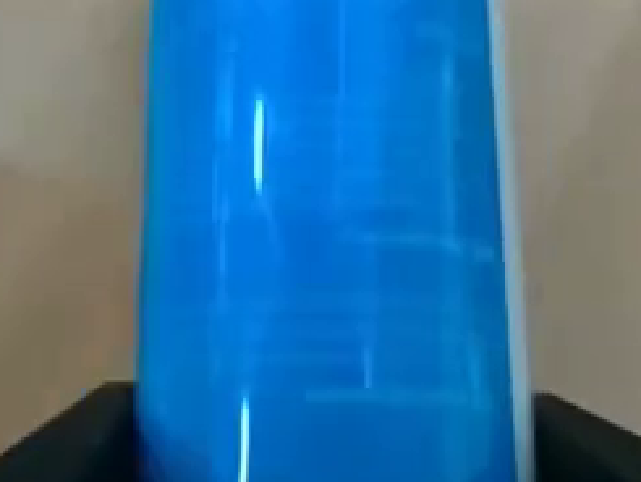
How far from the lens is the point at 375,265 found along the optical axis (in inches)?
3.33

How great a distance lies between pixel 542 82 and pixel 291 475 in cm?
8.9

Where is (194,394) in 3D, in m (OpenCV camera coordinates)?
(-0.013, 0.015, 0.083)

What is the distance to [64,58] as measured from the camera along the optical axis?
13.3 cm

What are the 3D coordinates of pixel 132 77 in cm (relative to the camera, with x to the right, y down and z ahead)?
(-3.0, -2.6, 13.4)

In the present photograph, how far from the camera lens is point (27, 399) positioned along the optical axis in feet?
0.400

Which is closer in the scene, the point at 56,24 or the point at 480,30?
the point at 480,30

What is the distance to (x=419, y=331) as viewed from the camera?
8.4 centimetres

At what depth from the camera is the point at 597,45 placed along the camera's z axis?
147 millimetres

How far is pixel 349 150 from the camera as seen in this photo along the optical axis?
0.087 metres

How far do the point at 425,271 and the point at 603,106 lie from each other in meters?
0.074

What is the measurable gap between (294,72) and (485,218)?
25 millimetres

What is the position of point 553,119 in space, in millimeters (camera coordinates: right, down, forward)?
(38, -20, 143)

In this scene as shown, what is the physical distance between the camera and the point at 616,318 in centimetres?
13.8

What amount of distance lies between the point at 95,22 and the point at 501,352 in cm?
8.5

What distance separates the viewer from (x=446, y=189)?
88 millimetres

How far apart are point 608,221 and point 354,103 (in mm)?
69

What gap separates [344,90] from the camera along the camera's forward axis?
3.47 inches

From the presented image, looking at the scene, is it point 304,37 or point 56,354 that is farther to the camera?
point 56,354

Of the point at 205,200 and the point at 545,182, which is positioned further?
the point at 545,182
